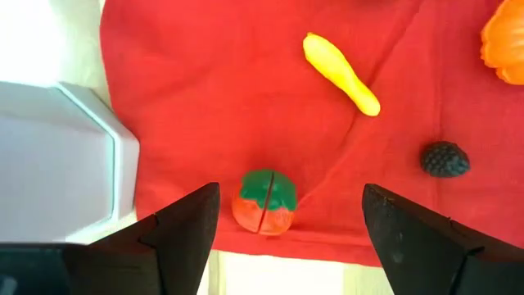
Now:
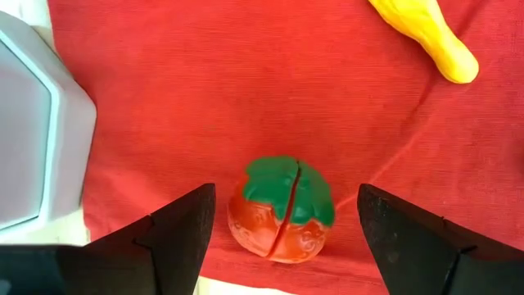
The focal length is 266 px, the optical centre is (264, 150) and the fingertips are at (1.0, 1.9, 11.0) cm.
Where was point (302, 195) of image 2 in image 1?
[274, 193]
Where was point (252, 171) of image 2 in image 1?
[244, 180]
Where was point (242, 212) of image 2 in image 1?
[240, 206]
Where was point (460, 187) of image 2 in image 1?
[380, 179]
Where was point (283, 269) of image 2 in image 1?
[272, 240]
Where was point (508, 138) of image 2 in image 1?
[406, 147]
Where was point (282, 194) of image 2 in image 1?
[262, 193]
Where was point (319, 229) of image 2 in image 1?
[286, 213]
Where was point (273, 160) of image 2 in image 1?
[257, 172]
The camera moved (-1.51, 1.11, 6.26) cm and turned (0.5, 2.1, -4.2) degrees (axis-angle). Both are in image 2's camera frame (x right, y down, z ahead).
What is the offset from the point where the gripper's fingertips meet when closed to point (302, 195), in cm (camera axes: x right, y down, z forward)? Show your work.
Match in image 1: (274, 193)
Lens distortion: small
Corrected for the turn = (274, 193) rotated by (-0.5, -2.1, 4.2) degrees = (261, 196)
Shift in x = 261 - 302 = -41 px
Pixels from centre = 261 - 264 = -3 px
Depth = (focal length * move right - pixels from centre * move ahead) / shift = (266 * (-1.51) - (-3) * 6.26) / (-41) = (-401.66 - (-18.78)) / (-41) = -382.88 / (-41) = 9.3 cm
Right of the camera = (x - centre x) * depth / focal length = (302 - 264) * 9.3 / 266 = 1.3 cm
Down from the camera = (y - centre y) * depth / focal length = (195 - 150) * 9.3 / 266 = 1.6 cm
From the fingertips = (right, down, depth) - fingertips = (1.3, 1.6, 9.3) - (1.0, 1.9, 11.0) = (0.3, -0.3, -1.7) cm
If I closed now, would that point be between the fingertips? yes
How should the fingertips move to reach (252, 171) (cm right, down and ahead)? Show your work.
Match in image 1: (244, 180)
Lens distortion: small
Corrected for the turn = (244, 180) rotated by (-0.5, -2.1, 4.2) degrees = (232, 181)
Shift in x = 232 - 252 = -20 px
Pixels from centre = 232 - 264 = -32 px
Depth = (focal length * move right - pixels from centre * move ahead) / shift = (266 * (-1.51) - (-32) * 6.26) / (-20) = (-401.66 - (-200.32)) / (-20) = -201.34 / (-20) = 10.1 cm
Right of the camera = (x - centre x) * depth / focal length = (252 - 264) * 10.1 / 266 = -0.5 cm
Down from the camera = (y - centre y) * depth / focal length = (171 - 150) * 10.1 / 266 = 0.8 cm
From the fingertips = (right, down, depth) - fingertips = (-0.5, 0.8, 10.1) - (1.0, 1.9, 11.0) = (-1.5, -1.1, -0.9) cm
If I closed now, would that point be between the fingertips? maybe
